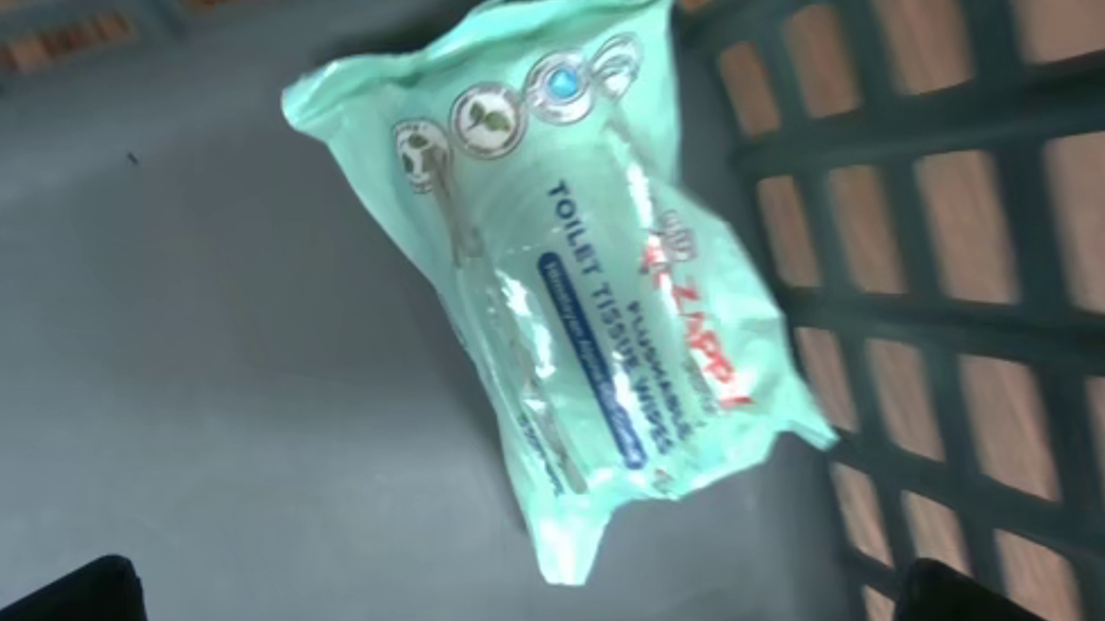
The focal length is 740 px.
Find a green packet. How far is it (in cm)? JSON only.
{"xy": [500, 134], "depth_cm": 14.2}
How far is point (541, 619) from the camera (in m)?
0.193
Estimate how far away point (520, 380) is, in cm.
15.4
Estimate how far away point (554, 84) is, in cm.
14.4
